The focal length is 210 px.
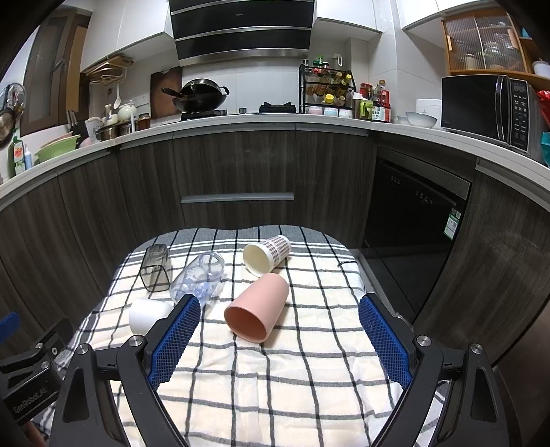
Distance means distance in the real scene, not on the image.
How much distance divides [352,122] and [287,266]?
2.582ft

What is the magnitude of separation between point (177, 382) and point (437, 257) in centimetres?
73.2

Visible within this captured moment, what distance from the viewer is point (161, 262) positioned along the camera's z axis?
0.38 m

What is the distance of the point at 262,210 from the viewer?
1.11m

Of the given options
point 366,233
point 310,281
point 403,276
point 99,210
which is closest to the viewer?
point 310,281

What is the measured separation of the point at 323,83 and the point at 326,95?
9.1 centimetres

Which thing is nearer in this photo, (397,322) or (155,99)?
(397,322)

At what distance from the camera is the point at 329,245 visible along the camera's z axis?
0.54 m

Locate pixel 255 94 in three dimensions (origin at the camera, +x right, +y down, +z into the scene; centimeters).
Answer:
(-14.0, -92.4, 132.0)

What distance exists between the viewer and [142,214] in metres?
1.09

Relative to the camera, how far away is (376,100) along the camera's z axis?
0.90 metres

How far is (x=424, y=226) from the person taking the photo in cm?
60.1

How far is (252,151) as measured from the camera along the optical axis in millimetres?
971

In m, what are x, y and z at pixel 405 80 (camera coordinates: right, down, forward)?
(0.701, -0.797, 0.809)

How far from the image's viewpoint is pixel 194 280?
34.3 cm

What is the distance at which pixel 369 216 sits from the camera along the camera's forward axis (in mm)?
1082

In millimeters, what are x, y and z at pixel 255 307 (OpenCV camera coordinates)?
(-28, 114, 276)

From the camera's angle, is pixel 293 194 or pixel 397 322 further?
pixel 293 194

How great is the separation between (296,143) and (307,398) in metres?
0.96

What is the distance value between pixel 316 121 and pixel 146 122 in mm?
1207

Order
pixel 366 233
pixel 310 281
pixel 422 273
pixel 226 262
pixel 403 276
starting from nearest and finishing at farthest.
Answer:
pixel 310 281 < pixel 226 262 < pixel 422 273 < pixel 403 276 < pixel 366 233

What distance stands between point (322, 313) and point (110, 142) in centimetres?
123.7
